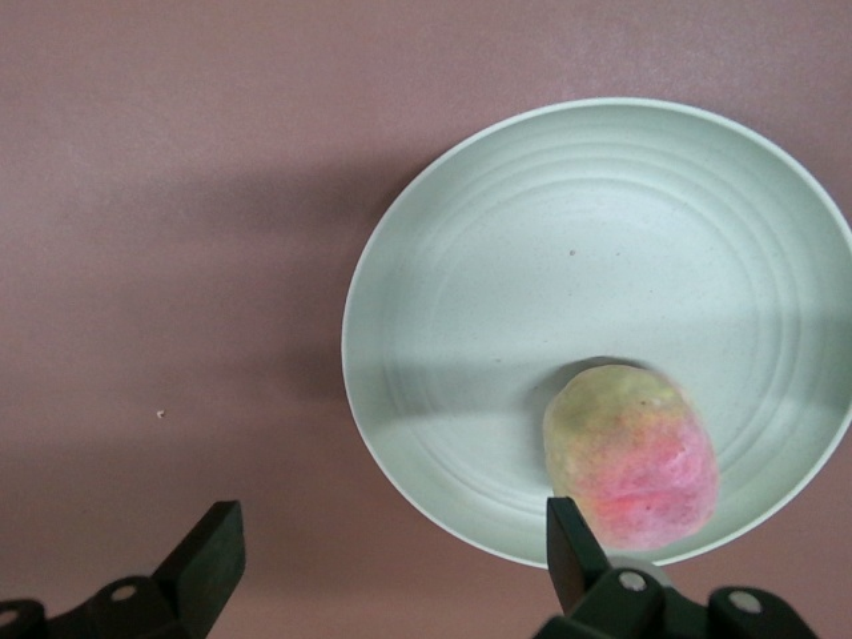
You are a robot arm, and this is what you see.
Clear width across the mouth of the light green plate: 0.214 m
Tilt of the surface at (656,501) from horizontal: 10°
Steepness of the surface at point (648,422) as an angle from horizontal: 55°
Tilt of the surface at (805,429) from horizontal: 34°
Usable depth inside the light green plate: 0.019 m
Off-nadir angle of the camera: 20°
